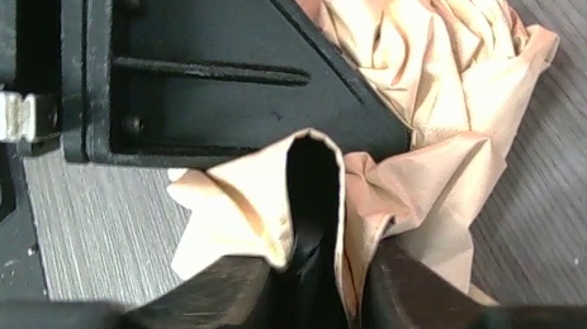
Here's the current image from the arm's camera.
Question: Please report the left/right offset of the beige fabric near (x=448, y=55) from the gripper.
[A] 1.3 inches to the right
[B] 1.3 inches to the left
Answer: A

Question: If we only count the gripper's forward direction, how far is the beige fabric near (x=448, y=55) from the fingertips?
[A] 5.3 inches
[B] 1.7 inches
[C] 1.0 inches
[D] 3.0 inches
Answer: C

